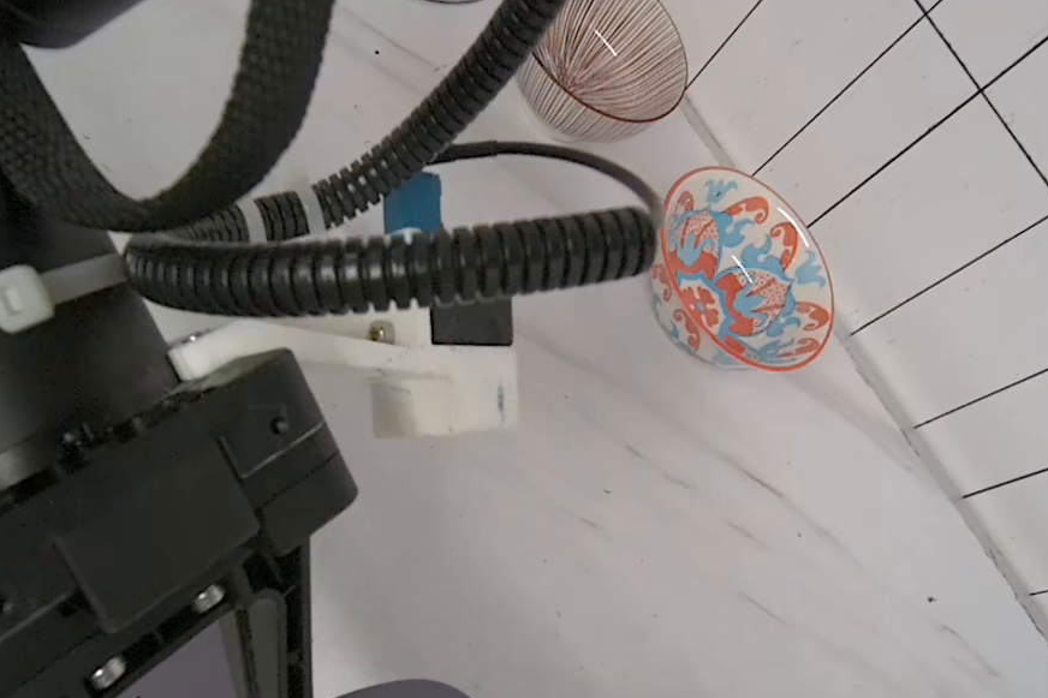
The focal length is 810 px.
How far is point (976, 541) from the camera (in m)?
0.547
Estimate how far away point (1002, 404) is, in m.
0.531
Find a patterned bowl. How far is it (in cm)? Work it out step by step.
Location: (742, 287)
Edge pixels: (727, 368), (765, 185)
Size in the image = sqrt((765 - 727)**2 + (368 - 185)**2) = 187 px
Actual size ~ 10.9 cm
Distance from the camera = focal length * actual size / size in the image = 810 * 10.9 / 187 = 47.2 cm
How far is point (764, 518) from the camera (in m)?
0.479
